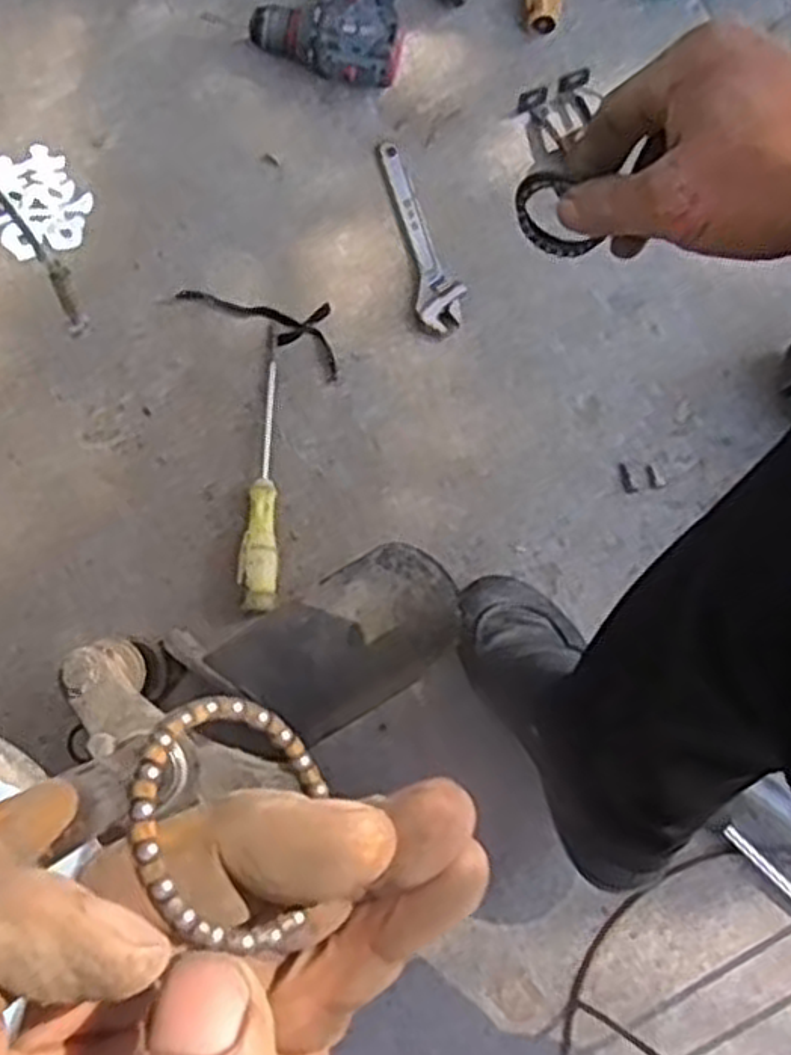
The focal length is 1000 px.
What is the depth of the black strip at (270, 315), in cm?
89.5
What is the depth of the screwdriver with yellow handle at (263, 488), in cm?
84.3
